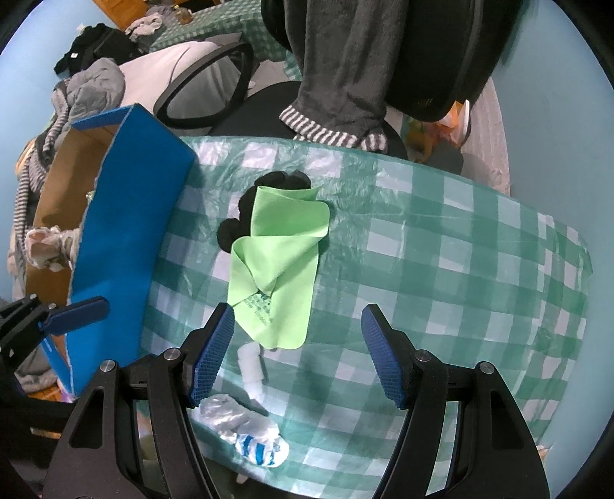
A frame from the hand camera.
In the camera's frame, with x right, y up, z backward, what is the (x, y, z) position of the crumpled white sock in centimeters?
(-4.5, -16.0, -16.1)
